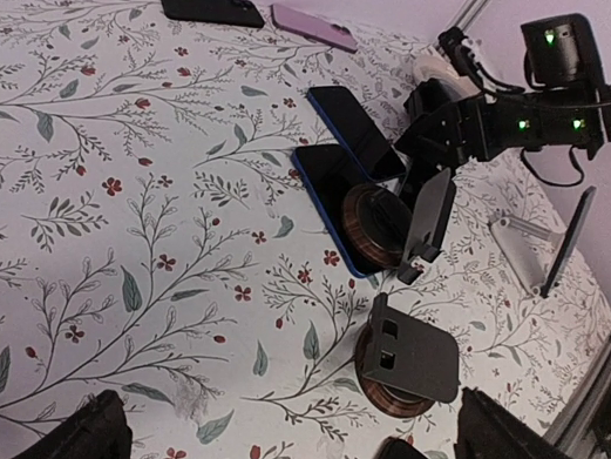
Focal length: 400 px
Give me the range from the camera to the spot at <517, 206>.
[A] 0.141m [B] 0.577m [C] 1.167m [D] 0.285m
Answer: [B] 0.577m
Distance of the spot at <95, 311> from the lens?
[A] 0.241m [B] 0.062m [C] 0.097m [D] 0.153m
Answer: [A] 0.241m
Tell me the distance from the viewpoint to the spot at <53, 344>.
[A] 0.141m [B] 0.331m [C] 0.508m [D] 0.216m
Answer: [D] 0.216m
Figure out whether the spot at <319, 112> or the spot at <513, 31> is nearer the camera.
[A] the spot at <319, 112> [B] the spot at <513, 31>
Answer: [A] the spot at <319, 112>
Estimate the distance from the camera to the spot at <35, 60>.
[A] 0.165m [B] 0.086m [C] 0.319m
Answer: [C] 0.319m
